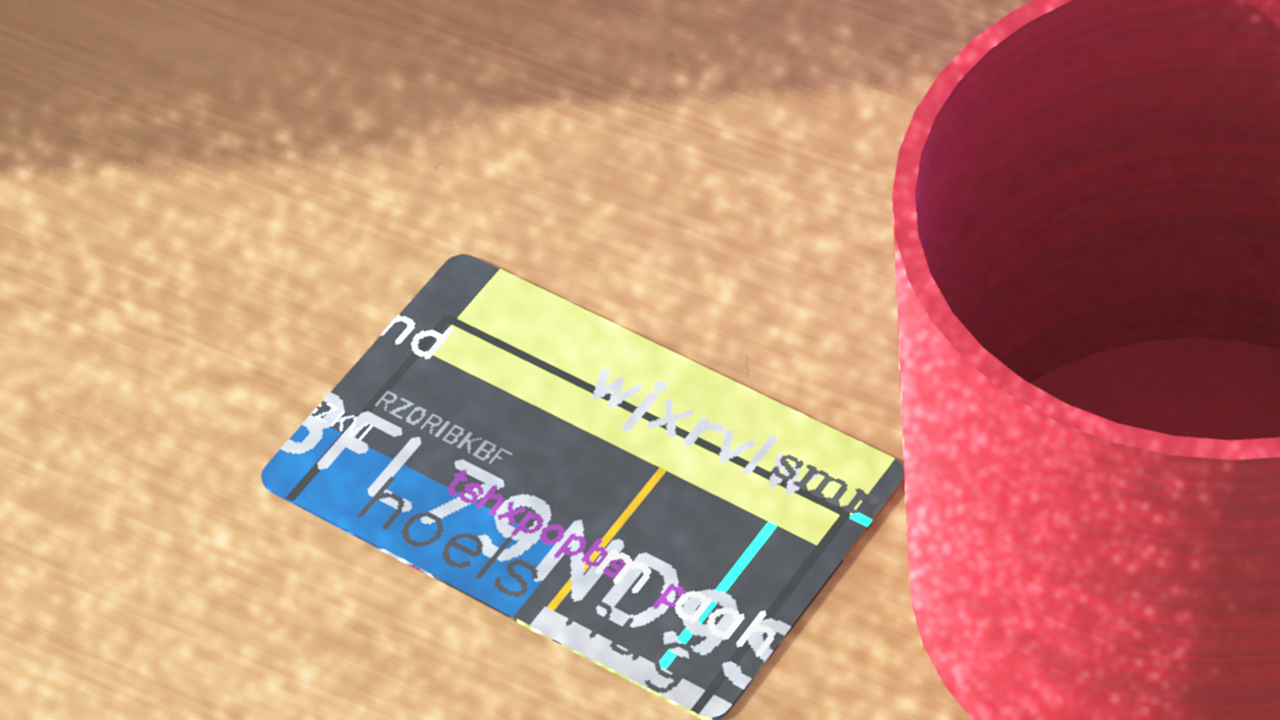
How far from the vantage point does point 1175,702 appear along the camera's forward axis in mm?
498

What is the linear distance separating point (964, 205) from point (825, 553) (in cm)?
6.4

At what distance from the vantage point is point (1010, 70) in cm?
50.7

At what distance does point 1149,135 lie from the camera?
53.1cm

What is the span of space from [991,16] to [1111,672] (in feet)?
0.516

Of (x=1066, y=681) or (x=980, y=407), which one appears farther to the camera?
(x=1066, y=681)

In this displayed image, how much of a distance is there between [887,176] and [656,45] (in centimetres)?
4.9

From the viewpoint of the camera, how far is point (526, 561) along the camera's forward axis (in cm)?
55.6

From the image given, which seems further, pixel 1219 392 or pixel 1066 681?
pixel 1219 392

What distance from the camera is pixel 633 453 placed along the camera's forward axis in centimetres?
56.7

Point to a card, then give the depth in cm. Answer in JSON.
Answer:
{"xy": [586, 483], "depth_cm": 56.4}

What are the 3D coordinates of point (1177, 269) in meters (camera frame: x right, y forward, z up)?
(0.081, 0.555, 0.014)

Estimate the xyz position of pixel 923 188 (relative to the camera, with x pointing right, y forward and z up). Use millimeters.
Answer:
(38, 496, 23)

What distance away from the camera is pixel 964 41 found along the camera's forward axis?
2.021 feet

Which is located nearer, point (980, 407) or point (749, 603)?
point (980, 407)

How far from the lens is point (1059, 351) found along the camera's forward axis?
0.564 meters

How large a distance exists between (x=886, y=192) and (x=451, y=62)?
0.079m

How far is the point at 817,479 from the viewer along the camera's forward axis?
22.09 inches
